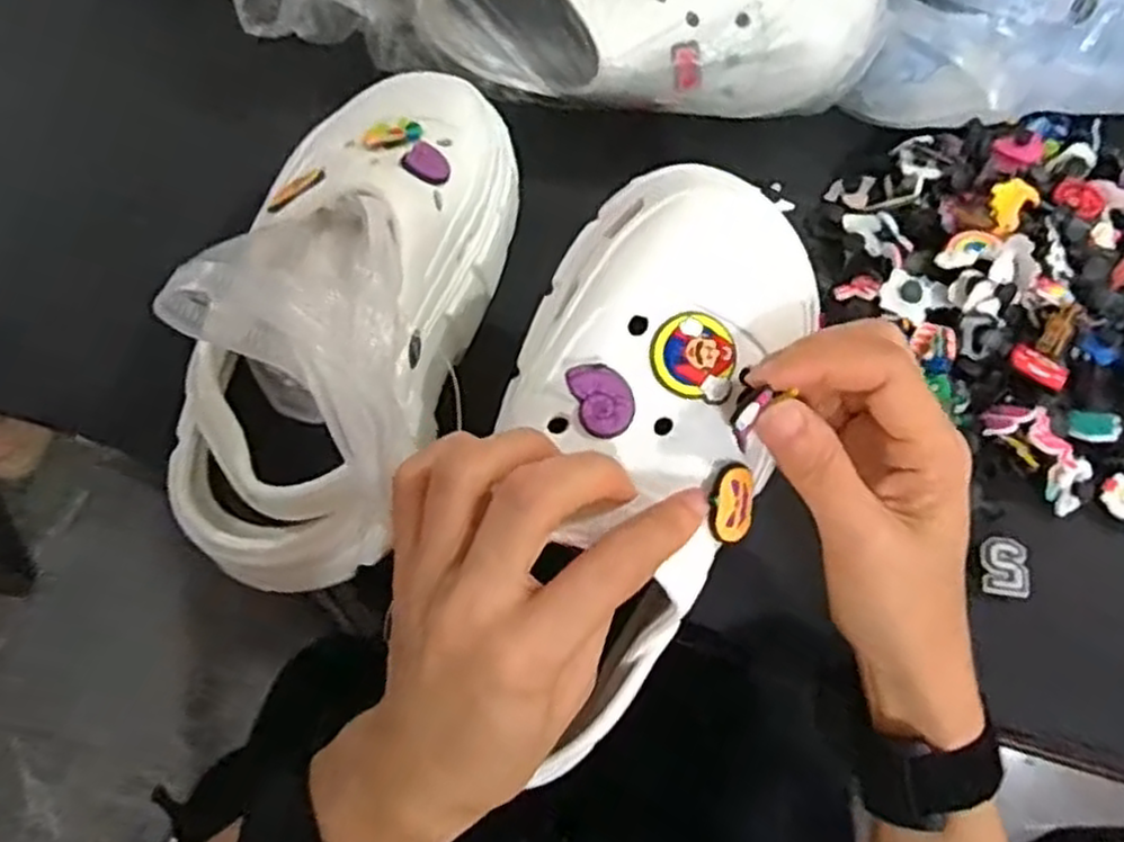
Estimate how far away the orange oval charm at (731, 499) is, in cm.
29.1
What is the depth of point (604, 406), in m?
0.291
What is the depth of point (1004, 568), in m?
0.378
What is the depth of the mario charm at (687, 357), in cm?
29.6
